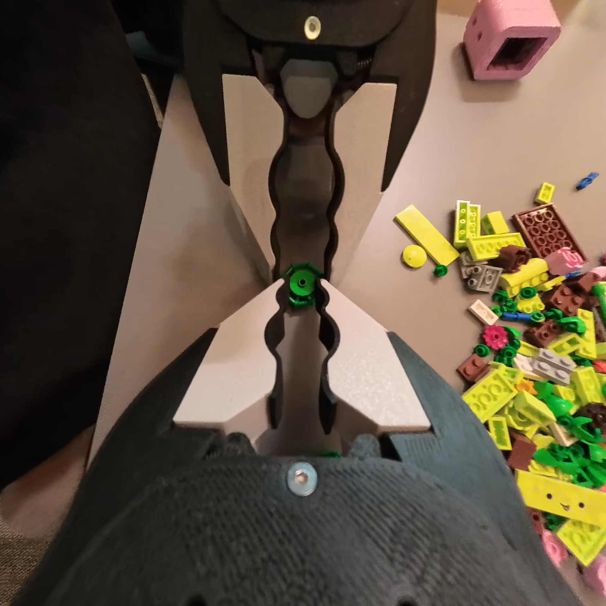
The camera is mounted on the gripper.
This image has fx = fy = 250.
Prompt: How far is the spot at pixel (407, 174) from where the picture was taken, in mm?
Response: About 188 mm

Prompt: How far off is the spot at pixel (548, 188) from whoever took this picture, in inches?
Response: About 7.4 in

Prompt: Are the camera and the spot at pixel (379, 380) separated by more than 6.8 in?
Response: No

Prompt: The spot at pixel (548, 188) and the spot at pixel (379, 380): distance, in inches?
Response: About 8.7 in

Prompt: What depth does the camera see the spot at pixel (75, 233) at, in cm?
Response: About 15.4 cm

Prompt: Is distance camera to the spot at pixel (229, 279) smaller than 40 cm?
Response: Yes

